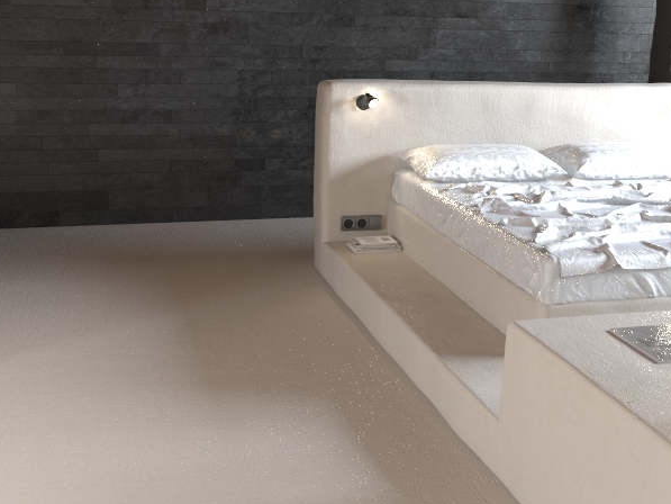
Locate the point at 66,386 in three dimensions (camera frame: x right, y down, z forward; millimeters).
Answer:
(-1106, 554, 4156)

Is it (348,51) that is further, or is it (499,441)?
(348,51)

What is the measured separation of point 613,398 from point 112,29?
475 centimetres

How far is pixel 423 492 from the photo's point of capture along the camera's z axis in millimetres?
3368

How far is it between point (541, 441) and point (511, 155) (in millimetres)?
2599

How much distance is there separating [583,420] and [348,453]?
1.05 metres

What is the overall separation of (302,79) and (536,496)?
4.34m

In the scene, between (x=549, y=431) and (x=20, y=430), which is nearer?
(x=549, y=431)

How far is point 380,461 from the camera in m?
3.57

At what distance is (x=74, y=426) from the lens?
3.79 m

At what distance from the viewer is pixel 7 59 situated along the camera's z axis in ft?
20.9

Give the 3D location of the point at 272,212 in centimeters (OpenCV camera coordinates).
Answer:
(-45, -29, 713)

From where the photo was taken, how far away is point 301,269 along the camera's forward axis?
5922 millimetres

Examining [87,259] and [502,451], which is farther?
[87,259]

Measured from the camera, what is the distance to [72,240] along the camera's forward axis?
21.0 ft

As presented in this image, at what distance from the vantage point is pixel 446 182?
5371 mm

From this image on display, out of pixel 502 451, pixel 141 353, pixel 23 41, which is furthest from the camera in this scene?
pixel 23 41

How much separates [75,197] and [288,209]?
1.47 m

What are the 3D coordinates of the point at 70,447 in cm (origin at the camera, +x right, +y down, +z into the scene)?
(-95, 70, 363)

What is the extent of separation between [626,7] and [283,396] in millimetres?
4851

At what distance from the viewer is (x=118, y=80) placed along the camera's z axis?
6.59 meters

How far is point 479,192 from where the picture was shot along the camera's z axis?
16.6ft

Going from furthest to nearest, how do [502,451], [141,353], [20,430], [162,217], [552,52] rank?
[552,52] > [162,217] > [141,353] > [20,430] > [502,451]
